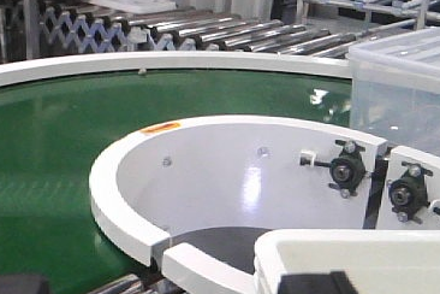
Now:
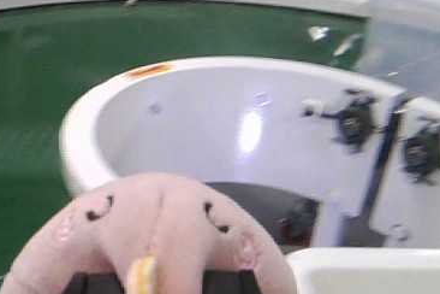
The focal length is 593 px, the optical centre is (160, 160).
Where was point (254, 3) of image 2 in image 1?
[253, 69]
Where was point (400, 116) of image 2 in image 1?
[387, 162]
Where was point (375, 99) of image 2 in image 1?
[361, 148]
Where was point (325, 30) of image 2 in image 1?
[318, 91]
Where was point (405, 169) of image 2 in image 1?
[394, 209]
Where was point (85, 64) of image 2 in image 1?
[104, 125]
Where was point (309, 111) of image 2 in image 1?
[304, 160]
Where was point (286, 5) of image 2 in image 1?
[283, 70]
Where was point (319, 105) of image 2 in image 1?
[312, 154]
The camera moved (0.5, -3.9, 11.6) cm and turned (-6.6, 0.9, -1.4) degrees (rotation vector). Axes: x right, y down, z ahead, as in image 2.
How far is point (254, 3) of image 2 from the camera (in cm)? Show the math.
In image 1: (253, 69)
Lens distortion: small
Corrected for the turn = (253, 69) rotated by (6.6, -0.9, 1.4) degrees = (249, 0)
Shift in x = 249 - 254 = -5 px, too small to triangulate
Depth by eye ~ 149.1 cm
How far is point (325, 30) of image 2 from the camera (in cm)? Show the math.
In image 1: (318, 91)
Lens distortion: small
Corrected for the turn = (318, 91) rotated by (6.6, -0.9, 1.4) degrees = (314, 25)
Shift in x = 314 - 325 = -11 px
Pixels from centre = 314 - 160 = 154 px
Depth = (focal length * move right - pixels from centre * move ahead) / shift = (593 * 0.5 - 154 * 11.6) / (-11) = (296.5 - 1786.4) / (-11) = -1489.9 / (-11) = 135.4 cm
